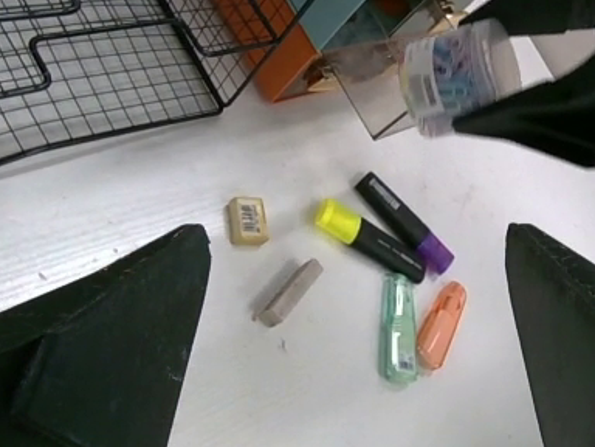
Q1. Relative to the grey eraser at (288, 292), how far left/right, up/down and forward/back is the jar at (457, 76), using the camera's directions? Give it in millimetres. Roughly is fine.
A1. right: 104 millimetres, up: 134 millimetres, back: 83 millimetres

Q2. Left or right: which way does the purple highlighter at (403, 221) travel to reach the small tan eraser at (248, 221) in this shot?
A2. left

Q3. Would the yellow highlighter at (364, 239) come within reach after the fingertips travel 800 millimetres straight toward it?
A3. yes

